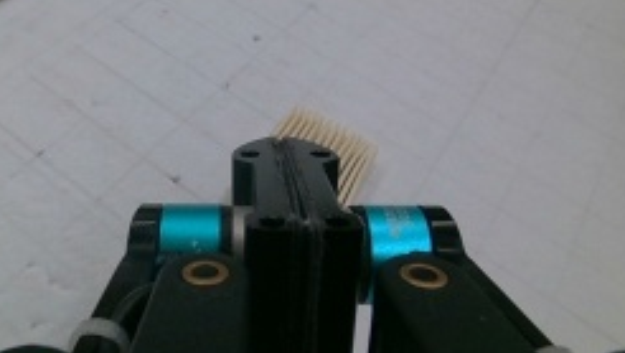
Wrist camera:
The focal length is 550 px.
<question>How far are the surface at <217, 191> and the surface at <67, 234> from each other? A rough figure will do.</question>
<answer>4 cm</answer>
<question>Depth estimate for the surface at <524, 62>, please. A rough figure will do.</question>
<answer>23 cm</answer>
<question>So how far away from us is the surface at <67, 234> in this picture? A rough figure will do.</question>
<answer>14 cm</answer>
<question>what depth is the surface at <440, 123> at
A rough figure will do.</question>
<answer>20 cm</answer>
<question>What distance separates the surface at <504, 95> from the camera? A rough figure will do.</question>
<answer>22 cm</answer>
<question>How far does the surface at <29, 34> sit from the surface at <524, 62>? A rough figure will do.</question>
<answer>19 cm</answer>
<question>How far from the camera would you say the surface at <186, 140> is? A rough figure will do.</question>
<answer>17 cm</answer>
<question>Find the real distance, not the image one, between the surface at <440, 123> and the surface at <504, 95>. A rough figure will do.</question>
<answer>3 cm</answer>
